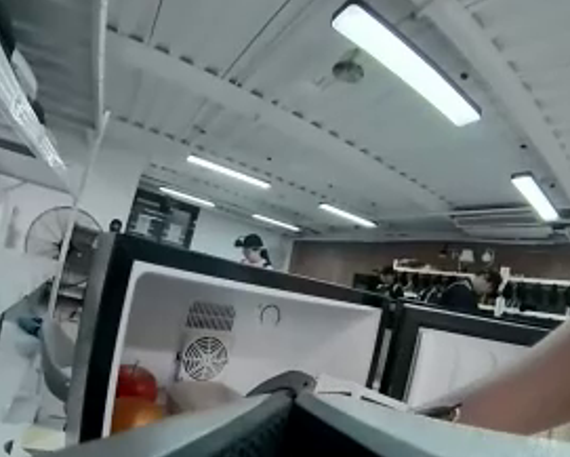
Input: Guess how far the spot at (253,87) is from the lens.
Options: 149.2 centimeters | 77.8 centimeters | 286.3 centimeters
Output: 286.3 centimeters
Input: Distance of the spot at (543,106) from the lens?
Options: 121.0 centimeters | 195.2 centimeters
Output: 195.2 centimeters
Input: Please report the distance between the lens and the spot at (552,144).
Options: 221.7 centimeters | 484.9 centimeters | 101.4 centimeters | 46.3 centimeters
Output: 221.7 centimeters
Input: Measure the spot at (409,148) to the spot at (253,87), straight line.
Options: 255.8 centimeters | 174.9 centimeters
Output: 174.9 centimeters
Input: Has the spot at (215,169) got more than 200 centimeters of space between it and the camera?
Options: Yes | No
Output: Yes
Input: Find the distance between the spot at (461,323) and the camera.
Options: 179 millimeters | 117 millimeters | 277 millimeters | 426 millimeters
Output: 426 millimeters
